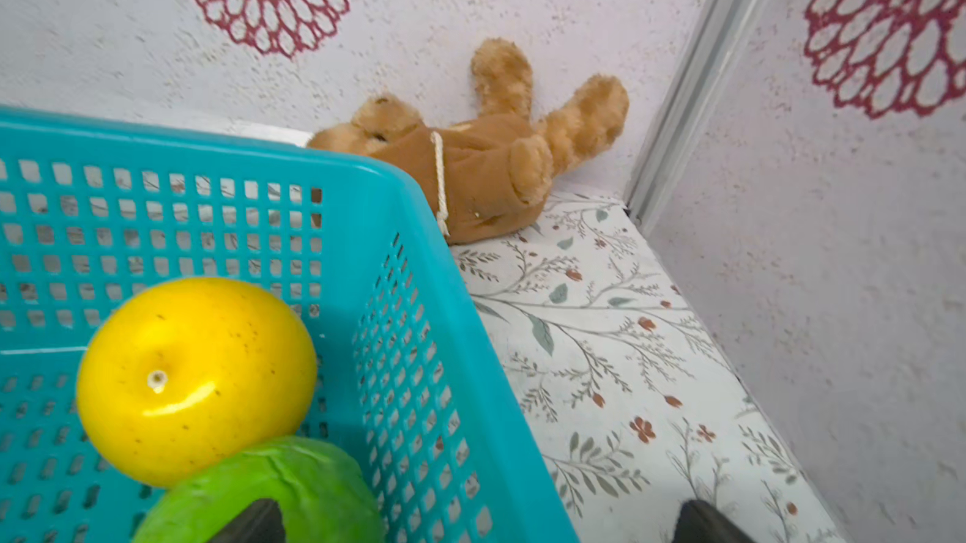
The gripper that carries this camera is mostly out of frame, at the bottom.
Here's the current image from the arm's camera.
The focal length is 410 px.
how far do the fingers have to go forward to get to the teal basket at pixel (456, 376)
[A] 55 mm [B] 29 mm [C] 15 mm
A
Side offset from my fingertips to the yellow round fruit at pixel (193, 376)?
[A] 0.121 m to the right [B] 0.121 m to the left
B
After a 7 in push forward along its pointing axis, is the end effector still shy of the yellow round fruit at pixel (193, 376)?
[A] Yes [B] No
B
